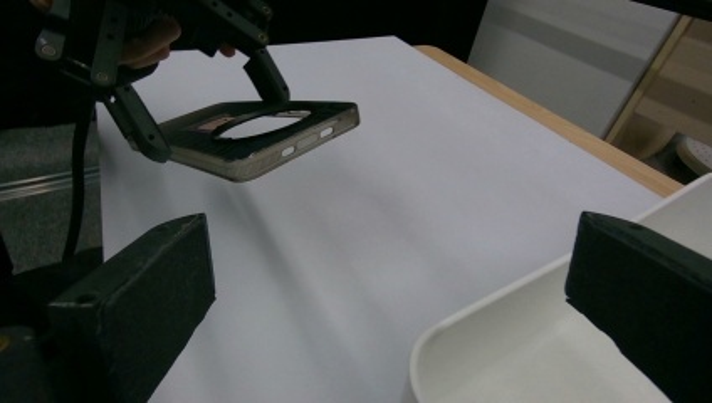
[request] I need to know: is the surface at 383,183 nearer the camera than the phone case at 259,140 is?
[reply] Nope.
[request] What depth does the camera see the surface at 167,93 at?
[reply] 44.8 centimetres.
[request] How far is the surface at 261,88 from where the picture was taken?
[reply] 24.8 centimetres.
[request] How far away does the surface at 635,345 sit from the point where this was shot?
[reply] 7.4 centimetres.
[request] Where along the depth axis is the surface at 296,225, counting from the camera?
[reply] 29.7 centimetres.
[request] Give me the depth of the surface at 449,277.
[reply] 27.0 centimetres.
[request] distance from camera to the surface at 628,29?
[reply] 121.9 centimetres.
